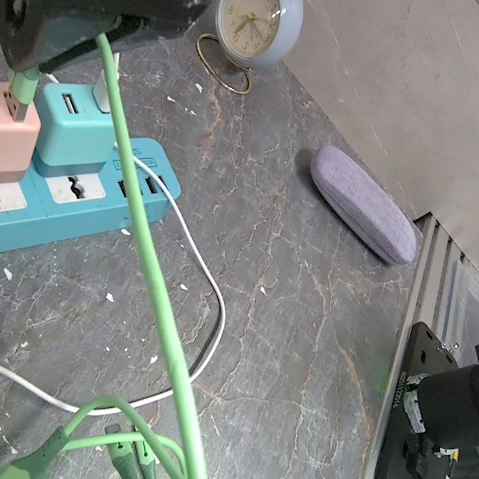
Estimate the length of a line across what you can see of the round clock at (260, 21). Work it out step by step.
Actual span ≈ 8.7 cm
Endpoints: (215, 15), (300, 28)
Apparent span = √((300 - 215)² + (28 - 15)²) = 86 px
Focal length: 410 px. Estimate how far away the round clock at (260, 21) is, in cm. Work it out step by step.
Depth = focal length × actual span / apparent span = 410 × 8.7 / 86 = 41.5 cm
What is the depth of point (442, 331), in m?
0.484
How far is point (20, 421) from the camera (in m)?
0.210
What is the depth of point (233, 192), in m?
0.373
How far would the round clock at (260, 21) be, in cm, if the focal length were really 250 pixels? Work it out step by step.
Depth = focal length × actual span / apparent span = 250 × 8.7 / 86 = 25.3 cm
